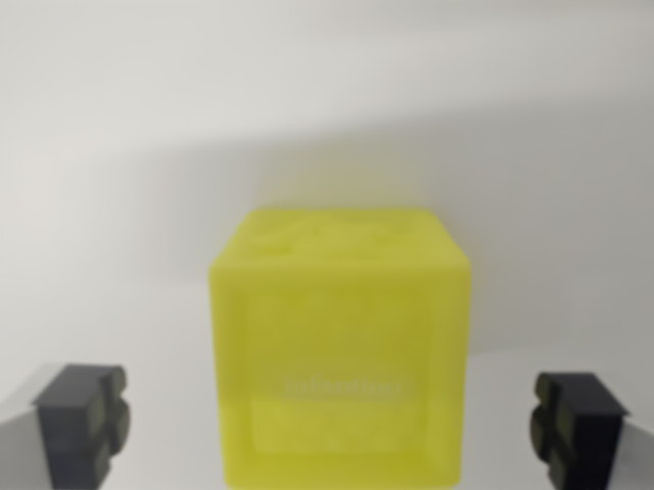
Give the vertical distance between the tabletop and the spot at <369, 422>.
5.3 centimetres
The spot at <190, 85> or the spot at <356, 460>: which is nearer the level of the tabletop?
The spot at <190, 85>
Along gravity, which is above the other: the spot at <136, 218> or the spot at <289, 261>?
The spot at <289, 261>
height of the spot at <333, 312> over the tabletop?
5.3 centimetres
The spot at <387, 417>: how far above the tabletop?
5.3 centimetres
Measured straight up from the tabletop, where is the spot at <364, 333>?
5.3 centimetres
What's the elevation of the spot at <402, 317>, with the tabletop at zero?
5.2 centimetres
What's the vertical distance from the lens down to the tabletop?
15.0 centimetres
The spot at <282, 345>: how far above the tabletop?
5.3 centimetres
